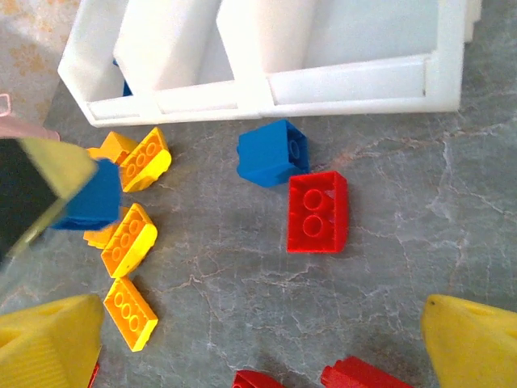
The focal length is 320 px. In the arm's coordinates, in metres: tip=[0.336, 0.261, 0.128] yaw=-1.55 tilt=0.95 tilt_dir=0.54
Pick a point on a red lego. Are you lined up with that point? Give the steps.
Red lego: pixel (318, 196)
Where the gripper would land, going straight down: (372, 304)
Error right in the picture: about -0.020 m
Error up in the picture: about 0.062 m
Picture right, in the arm's axes = (cos(yaw), sin(yaw)) = (cos(-1.55), sin(-1.55)) = (0.021, -1.000)
Picture up, in the arm's axes = (-sin(yaw), cos(yaw)) = (1.000, 0.021)
Move = error right * picture right + error up * picture up = -0.020 * (0.021, -1.000) + 0.062 * (1.000, 0.021) = (0.062, 0.021) m
Goal = tip + move = (0.336, 0.261) + (0.062, 0.021) = (0.398, 0.282) m
Distance to move = sqrt(0.062^2 + 0.021^2) = 0.065 m
Lined up (within 0.02 m)? 0.065 >= 0.02, so no
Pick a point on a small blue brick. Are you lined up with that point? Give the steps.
Small blue brick: pixel (273, 151)
Where the gripper would land, going straight down: (372, 304)
Error right in the picture: about -0.044 m
Error up in the picture: about 0.094 m
Picture right, in the arm's axes = (cos(yaw), sin(yaw)) = (cos(-1.55), sin(-1.55)) = (0.021, -1.000)
Picture up, in the arm's axes = (-sin(yaw), cos(yaw)) = (1.000, 0.021)
Move = error right * picture right + error up * picture up = -0.044 * (0.021, -1.000) + 0.094 * (1.000, 0.021) = (0.093, 0.046) m
Goal = tip + move = (0.336, 0.261) + (0.093, 0.046) = (0.429, 0.307) m
Distance to move = sqrt(0.093^2 + 0.046^2) = 0.104 m
Lined up (within 0.02 m)? 0.104 >= 0.02, so no
